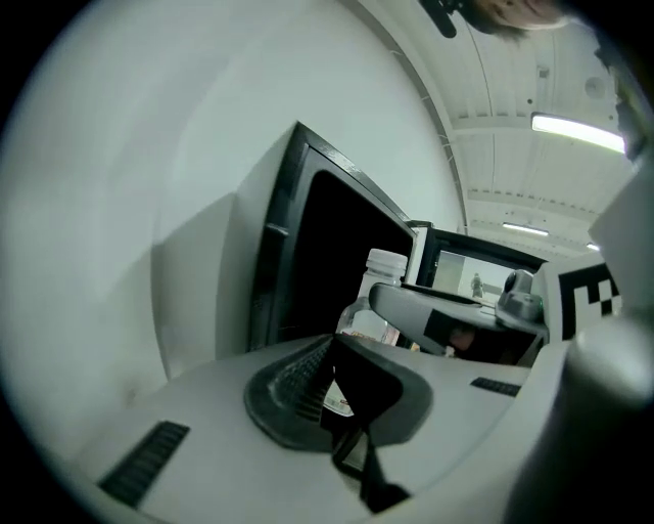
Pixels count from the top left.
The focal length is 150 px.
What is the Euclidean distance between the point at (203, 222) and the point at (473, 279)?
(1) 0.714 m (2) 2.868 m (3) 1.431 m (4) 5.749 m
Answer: (1) 0.714 m
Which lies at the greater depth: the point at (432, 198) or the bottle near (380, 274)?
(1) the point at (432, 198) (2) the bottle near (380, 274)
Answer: (1) the point at (432, 198)
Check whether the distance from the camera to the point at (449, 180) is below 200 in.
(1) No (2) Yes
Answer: (2) Yes
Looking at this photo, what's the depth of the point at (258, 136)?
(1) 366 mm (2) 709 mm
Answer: (1) 366 mm
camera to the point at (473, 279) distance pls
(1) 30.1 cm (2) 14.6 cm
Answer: (1) 30.1 cm
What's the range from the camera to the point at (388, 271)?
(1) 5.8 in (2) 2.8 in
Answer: (1) 5.8 in
